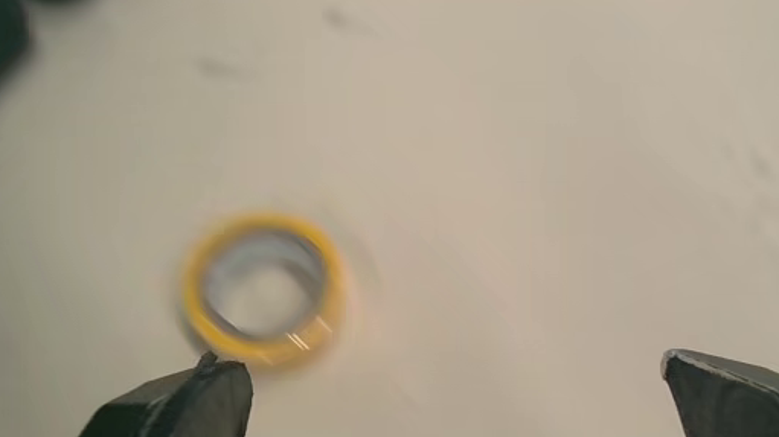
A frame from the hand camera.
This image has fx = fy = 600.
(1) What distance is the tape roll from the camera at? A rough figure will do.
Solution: Roughly 19 centimeters.
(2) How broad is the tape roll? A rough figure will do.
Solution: Roughly 5 centimeters.
